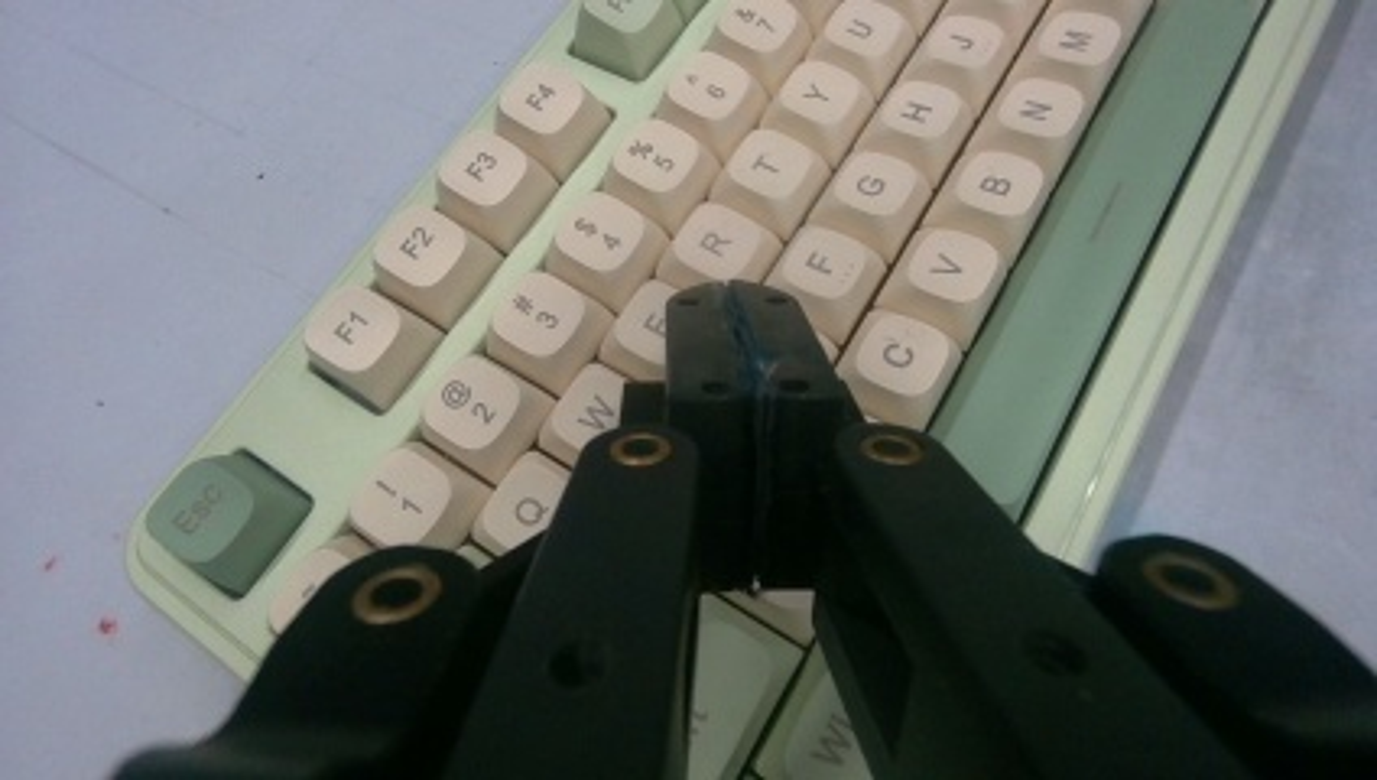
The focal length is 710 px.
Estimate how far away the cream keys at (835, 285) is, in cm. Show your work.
Actual size ≈ 1.6 cm
Endpoints: (788, 253), (863, 304)
Size in the image = √((863 − 788)² + (304 − 253)²) = 91 px
Depth = focal length × actual size ÷ size in the image = 710 × 1.6 ÷ 91 = 12.5 cm
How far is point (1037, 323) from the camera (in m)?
0.115
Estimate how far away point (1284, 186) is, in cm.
14.7
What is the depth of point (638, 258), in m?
0.127
